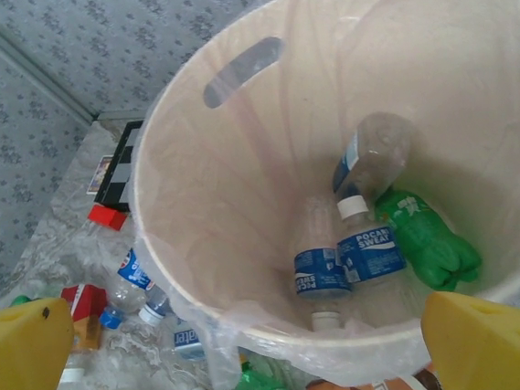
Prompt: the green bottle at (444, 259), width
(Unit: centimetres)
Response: Roughly 5.4 cm

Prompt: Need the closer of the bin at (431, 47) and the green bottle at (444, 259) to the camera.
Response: The bin

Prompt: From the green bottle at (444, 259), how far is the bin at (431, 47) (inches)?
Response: Roughly 8.2 in

